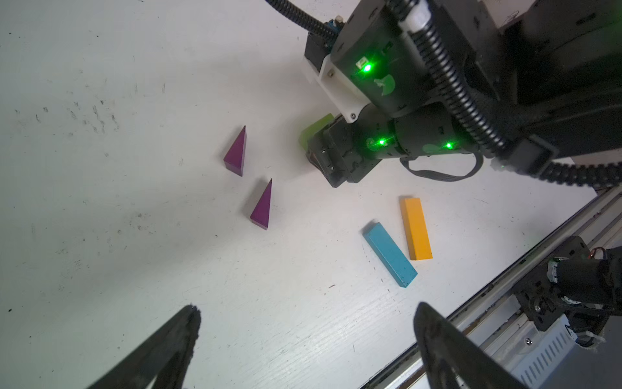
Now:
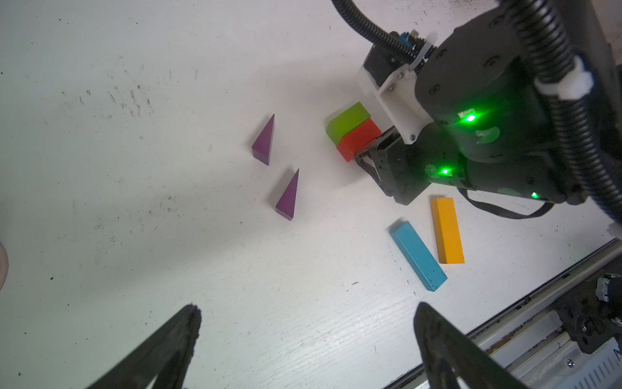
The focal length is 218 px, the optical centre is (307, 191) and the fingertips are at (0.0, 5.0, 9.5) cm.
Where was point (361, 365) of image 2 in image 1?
[340, 365]
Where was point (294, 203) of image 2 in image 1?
[268, 212]
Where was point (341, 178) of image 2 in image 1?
[314, 184]
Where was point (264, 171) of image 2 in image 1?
[237, 183]
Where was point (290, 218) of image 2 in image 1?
[265, 227]
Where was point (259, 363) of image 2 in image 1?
[240, 375]
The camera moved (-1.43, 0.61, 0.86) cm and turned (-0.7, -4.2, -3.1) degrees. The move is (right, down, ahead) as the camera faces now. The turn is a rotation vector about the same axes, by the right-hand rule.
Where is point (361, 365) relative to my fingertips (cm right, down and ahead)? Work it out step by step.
Same point in image 1: (340, 365)
Lens distortion: small, but non-square pixels can throw off triangulation
Estimated depth ≈ 27.1 cm
Right of the camera ≈ 6.7 cm
Down from the camera ≈ 20.3 cm
Offset = (right, down, depth) - fingertips = (6.7, 20.3, 27.1) - (0.0, 5.0, 9.5) = (6.7, 15.3, 17.6) cm
Would the fingertips close on that exact spot? no
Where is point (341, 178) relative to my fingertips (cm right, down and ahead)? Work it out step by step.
Same point in image 1: (314, 184)
Lens distortion: small
Corrected for the turn = (314, 184) rotated by (0.7, 4.2, 3.1) degrees = (331, 182)
Shift in x = 331 - 341 = -10 px
Pixels from centre = 331 - 307 = 24 px
Depth = (focal length · move right - pixels from centre · move ahead) / shift = (218 · (-1.43) - 24 · 0.86) / (-10) = (-311.74 - 20.64) / (-10) = -332.38 / (-10) = 33.2 cm
Right of the camera = (x - centre x) · depth / focal length = (341 - 307) · 33.2 / 218 = 5.2 cm
Down from the camera = (y - centre y) · depth / focal length = (178 - 191) · 33.2 / 218 = -2.0 cm
Offset = (right, down, depth) - fingertips = (5.2, -2.0, 33.2) - (0.0, 5.0, 9.5) = (5.2, -7.0, 23.7) cm
Would the fingertips close on that exact spot? no
